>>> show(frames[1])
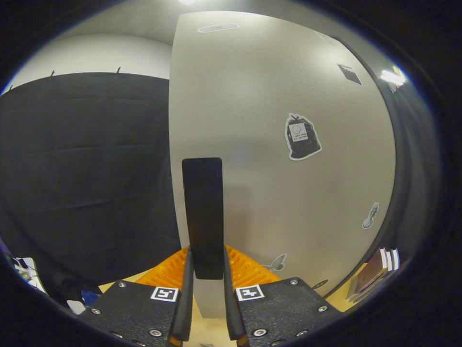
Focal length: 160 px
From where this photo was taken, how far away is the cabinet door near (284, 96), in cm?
14.7
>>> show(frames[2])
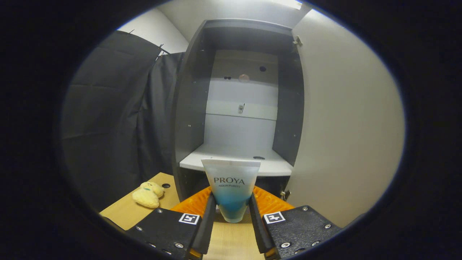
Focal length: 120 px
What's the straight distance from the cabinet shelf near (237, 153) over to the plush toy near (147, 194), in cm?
48.3
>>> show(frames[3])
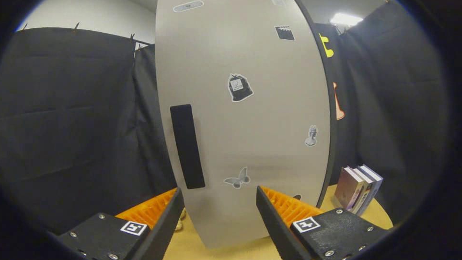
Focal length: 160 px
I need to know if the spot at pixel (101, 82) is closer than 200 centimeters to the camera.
yep
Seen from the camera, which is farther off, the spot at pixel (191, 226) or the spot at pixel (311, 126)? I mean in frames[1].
spot at pixel (311, 126)
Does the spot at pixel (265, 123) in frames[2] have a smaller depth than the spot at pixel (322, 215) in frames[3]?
nope
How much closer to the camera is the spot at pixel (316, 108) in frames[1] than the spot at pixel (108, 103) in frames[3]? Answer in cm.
64.1
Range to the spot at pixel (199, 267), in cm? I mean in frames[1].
12.0
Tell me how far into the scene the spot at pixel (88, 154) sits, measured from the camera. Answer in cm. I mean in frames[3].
63.0
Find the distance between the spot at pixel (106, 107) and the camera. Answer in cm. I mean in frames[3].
77.3
